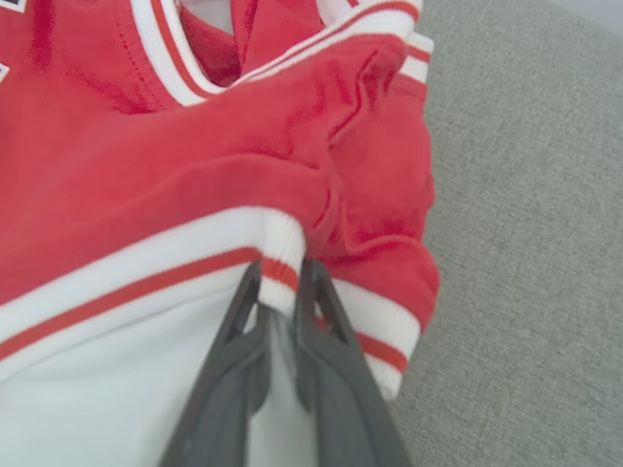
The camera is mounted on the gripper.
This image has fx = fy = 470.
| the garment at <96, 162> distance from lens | 0.119 m |
